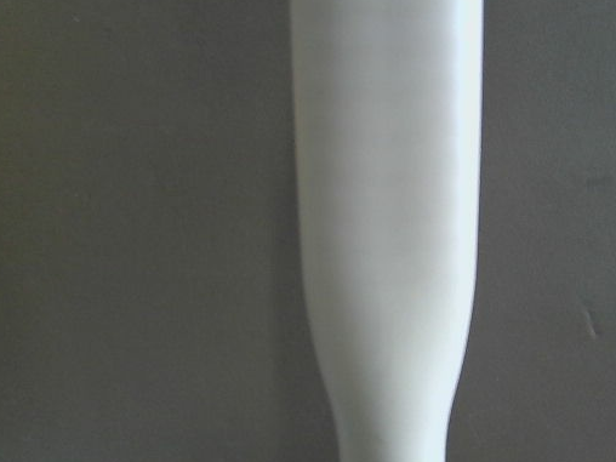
> Where along the depth axis is the point at (x=465, y=86), counting from the camera? Reply in plain English.
The distance between the camera and the point at (x=465, y=86) comes out to 10.9 cm.
> How far is it from the point at (x=160, y=292) over to the point at (x=44, y=73)? Reply in plain English.
The 3D distance between the point at (x=160, y=292) and the point at (x=44, y=73) comes to 12.3 cm.
> I'd like the distance from the camera to the point at (x=169, y=226). Reply in plain English.
The estimated depth of the point at (x=169, y=226) from the camera is 28.6 cm.
> Camera-to-point at (x=460, y=146) range? Reply in plain English.
The distance between the lens and the point at (x=460, y=146) is 10.9 cm.
> What's the range from the camera to the point at (x=160, y=292)? Reply in plain English.
Along the camera's viewing axis, the point at (x=160, y=292) is 29.2 cm out.
